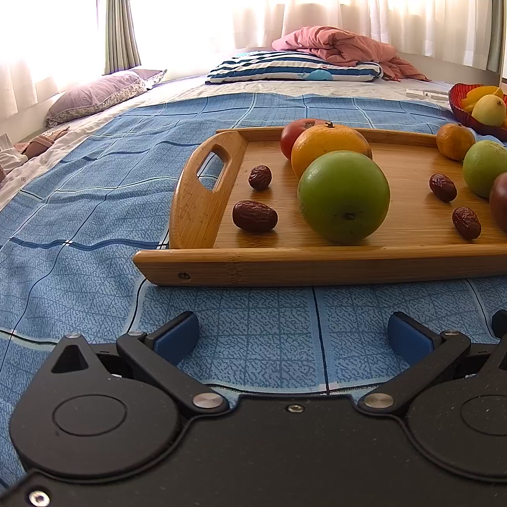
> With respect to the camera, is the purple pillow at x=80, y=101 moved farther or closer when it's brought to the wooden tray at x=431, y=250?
closer
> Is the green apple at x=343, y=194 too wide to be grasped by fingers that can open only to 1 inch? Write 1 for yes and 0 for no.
1
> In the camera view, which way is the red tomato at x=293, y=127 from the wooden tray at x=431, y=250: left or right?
left
